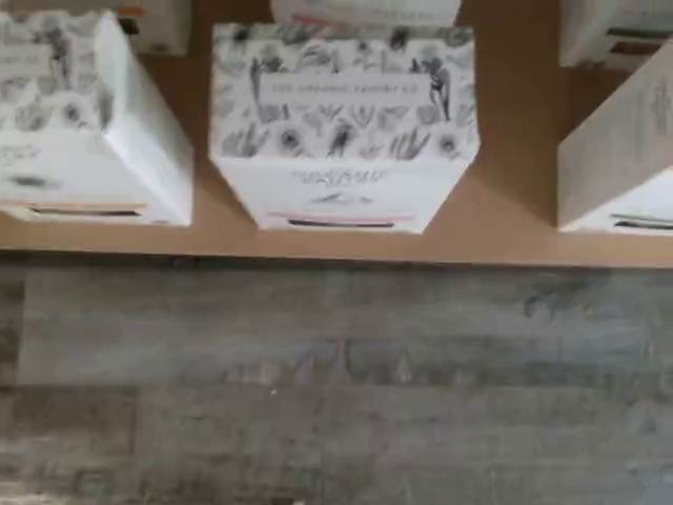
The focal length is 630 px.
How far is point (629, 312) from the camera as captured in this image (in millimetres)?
528

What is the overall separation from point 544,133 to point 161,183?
0.910 feet

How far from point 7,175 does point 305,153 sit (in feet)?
0.56

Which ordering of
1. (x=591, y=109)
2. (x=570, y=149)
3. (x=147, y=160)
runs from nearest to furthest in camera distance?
1. (x=147, y=160)
2. (x=570, y=149)
3. (x=591, y=109)

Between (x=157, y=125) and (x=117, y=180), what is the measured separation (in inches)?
1.58

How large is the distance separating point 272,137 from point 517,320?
315mm

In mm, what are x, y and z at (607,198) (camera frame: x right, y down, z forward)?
(152, -38, 371)

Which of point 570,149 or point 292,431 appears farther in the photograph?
point 292,431

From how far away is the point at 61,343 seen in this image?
517 millimetres

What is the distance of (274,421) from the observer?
509 millimetres

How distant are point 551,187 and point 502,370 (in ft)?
0.50

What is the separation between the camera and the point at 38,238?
1.501ft

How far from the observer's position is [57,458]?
1.650ft

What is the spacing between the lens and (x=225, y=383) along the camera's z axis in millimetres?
514

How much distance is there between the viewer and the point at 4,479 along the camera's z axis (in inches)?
19.68

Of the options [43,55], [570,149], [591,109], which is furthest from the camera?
[591,109]

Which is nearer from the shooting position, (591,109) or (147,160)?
(147,160)

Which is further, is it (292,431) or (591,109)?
(292,431)

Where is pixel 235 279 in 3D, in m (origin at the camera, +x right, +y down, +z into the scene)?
(-0.092, 0.013, 0.528)

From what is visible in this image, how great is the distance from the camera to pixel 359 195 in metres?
0.34

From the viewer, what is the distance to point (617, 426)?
1.682 ft

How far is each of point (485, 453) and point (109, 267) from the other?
34.0cm

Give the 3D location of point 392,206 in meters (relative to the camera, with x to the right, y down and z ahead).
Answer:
(0.028, -0.034, 0.371)
